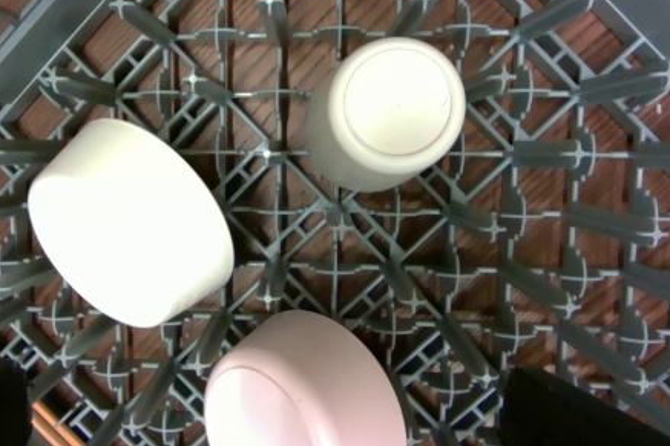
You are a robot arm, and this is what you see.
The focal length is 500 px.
- Side of the wooden stick @ (65,440) with respect to the end effector: left or right?
= left
- If the gripper were to line up with the grey dish rack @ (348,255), would it shift left or right?
= right
- Can you tell me the distance from the gripper's fingers to the white cup @ (131,226), in centimetres? Leave out the unit.
= 15.4
